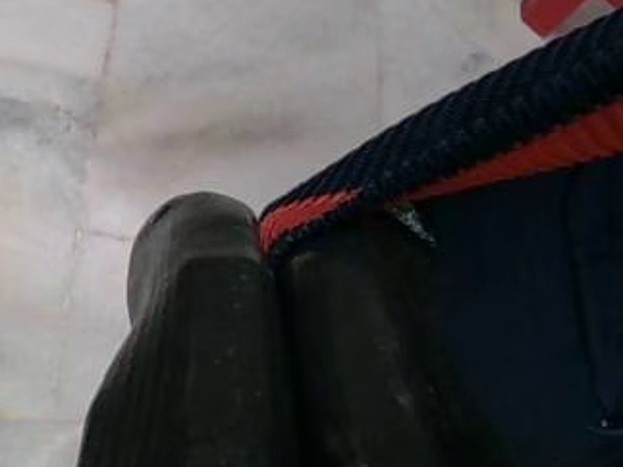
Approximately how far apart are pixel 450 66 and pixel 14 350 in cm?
58.1

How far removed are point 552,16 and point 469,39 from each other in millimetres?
102

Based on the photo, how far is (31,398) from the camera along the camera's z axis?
0.70 meters

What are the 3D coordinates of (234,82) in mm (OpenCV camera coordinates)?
(-87, -172, 871)

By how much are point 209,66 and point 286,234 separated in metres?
0.83

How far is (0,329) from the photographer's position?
71.6 centimetres

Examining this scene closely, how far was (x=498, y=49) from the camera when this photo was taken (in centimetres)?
95.9

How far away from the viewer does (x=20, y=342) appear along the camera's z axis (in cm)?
71.6

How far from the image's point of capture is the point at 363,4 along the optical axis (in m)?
0.95

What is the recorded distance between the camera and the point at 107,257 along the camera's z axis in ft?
2.50

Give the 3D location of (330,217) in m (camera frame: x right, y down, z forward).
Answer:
(0.002, -0.002, 0.073)

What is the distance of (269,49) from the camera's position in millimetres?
898

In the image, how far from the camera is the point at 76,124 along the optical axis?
2.671ft

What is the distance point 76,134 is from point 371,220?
78.6cm

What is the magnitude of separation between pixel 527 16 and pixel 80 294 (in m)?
0.64

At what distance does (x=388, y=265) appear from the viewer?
6.9 centimetres

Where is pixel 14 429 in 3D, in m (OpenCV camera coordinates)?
(-0.269, 0.178, 0.693)
